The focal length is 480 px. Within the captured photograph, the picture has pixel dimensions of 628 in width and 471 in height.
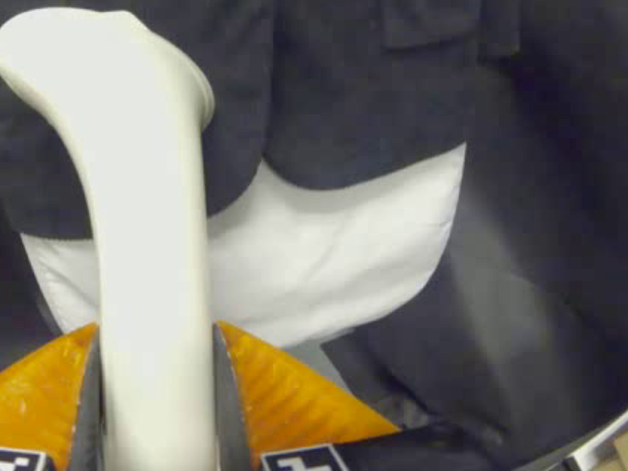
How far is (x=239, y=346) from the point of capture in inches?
5.16

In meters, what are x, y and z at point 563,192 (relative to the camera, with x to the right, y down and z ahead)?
(0.404, -0.048, 0.681)

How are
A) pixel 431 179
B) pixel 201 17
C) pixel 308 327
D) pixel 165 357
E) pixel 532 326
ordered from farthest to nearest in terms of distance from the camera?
pixel 532 326
pixel 308 327
pixel 431 179
pixel 201 17
pixel 165 357

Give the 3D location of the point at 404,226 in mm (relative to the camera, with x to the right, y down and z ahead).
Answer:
(71, -5, 372)

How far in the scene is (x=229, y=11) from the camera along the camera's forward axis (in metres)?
0.22

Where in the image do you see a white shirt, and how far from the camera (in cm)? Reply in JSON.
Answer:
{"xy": [331, 253], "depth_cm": 35.2}

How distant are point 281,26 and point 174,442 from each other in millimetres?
233

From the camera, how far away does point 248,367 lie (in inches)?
4.78

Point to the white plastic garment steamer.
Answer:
(132, 216)

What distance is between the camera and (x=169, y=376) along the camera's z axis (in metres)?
0.12

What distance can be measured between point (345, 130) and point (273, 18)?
9.2cm

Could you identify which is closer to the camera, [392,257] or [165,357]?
[165,357]

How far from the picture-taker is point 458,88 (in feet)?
1.04

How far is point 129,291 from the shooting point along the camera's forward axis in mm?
122

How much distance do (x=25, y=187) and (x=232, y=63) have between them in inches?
5.50

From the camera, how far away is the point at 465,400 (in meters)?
0.99

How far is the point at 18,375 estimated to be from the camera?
3.96 inches

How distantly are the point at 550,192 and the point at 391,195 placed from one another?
48.4cm

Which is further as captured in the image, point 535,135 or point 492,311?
point 492,311
